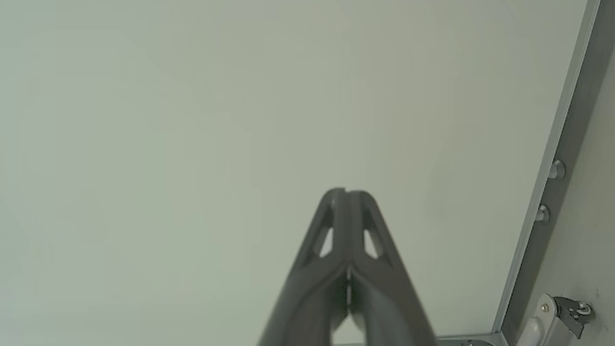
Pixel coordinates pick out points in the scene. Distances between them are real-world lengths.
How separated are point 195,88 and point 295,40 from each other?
0.530 ft

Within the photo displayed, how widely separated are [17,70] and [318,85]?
1.379 ft

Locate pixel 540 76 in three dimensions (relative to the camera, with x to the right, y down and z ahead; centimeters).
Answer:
(35.7, -14.7, 63.1)

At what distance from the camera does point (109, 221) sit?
0.734 metres

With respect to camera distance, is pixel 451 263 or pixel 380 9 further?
pixel 451 263

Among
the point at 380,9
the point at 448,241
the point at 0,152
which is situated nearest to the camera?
the point at 380,9

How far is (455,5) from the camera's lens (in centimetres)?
58.2

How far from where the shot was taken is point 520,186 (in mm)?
730

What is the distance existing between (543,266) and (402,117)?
465mm

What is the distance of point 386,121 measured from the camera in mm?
669

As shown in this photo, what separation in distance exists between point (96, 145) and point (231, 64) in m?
0.245

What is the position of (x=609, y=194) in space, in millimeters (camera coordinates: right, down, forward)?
(483, 35, 653)

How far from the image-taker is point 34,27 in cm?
58.2

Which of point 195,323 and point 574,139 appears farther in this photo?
point 195,323

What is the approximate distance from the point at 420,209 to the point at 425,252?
101 mm

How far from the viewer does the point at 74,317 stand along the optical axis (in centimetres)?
84.6

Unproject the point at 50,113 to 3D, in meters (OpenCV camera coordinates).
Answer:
(-0.374, -0.087, 0.639)

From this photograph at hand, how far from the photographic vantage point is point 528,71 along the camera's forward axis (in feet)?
2.061

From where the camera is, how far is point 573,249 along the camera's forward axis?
746 millimetres

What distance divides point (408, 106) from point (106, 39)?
0.442m

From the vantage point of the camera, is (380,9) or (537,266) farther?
(537,266)

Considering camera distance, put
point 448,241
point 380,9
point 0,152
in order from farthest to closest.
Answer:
point 448,241 > point 0,152 > point 380,9

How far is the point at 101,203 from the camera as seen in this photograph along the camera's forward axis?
0.715 m
